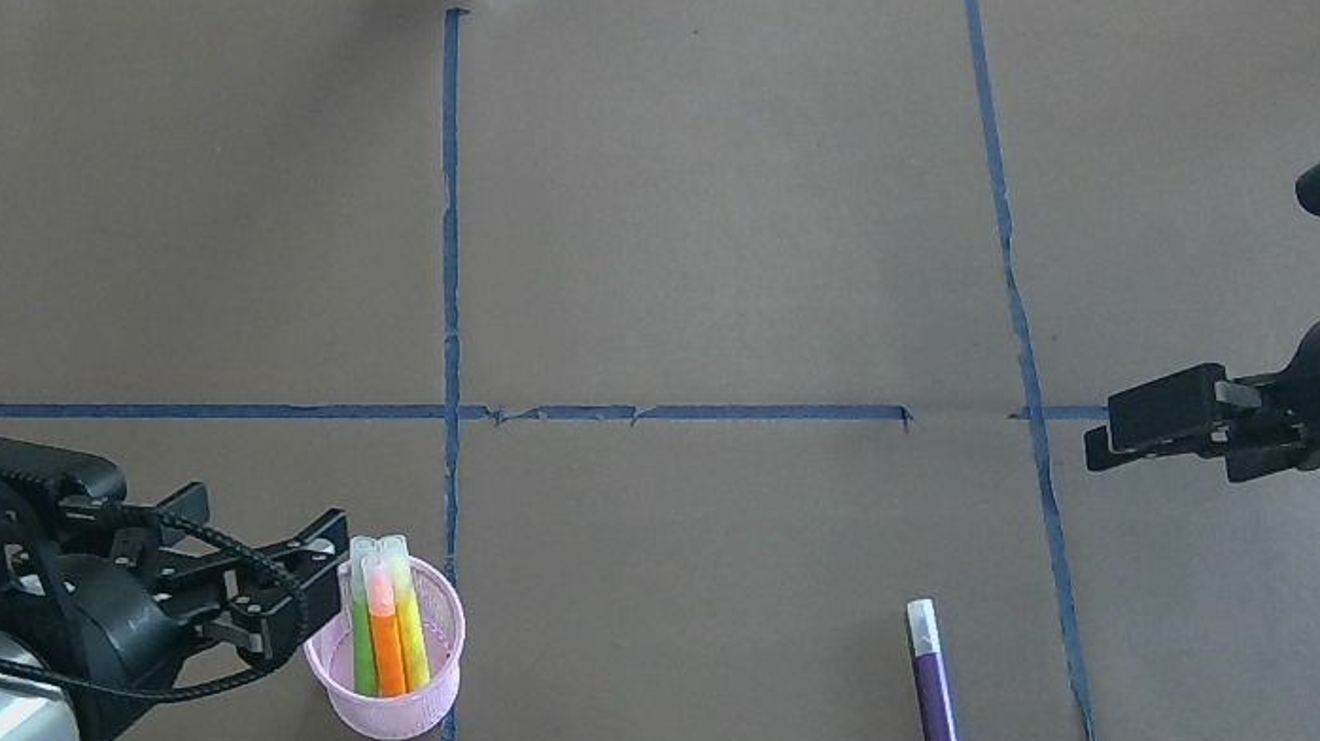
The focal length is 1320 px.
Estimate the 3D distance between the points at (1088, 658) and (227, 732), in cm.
54.5
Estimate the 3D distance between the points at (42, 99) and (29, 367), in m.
0.227
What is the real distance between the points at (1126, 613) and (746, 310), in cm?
32.1
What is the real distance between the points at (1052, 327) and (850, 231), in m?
0.156
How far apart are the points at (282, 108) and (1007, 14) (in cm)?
56.4
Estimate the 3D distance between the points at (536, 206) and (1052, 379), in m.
0.380
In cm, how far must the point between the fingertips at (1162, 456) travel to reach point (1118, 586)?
17.7
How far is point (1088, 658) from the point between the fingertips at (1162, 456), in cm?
18.1
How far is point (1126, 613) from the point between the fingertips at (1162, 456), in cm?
18.1
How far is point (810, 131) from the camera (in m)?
0.984
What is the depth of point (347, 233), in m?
0.946
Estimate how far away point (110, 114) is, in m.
0.981
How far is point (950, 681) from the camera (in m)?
0.828
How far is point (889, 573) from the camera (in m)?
0.859
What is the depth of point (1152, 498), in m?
0.884
